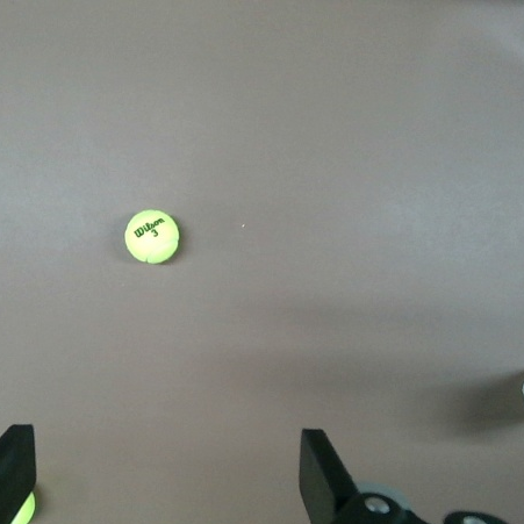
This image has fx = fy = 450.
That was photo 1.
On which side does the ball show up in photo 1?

Left

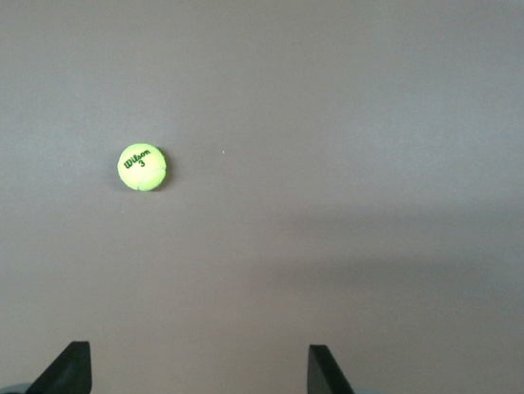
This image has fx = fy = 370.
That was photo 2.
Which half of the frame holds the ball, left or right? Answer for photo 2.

Left

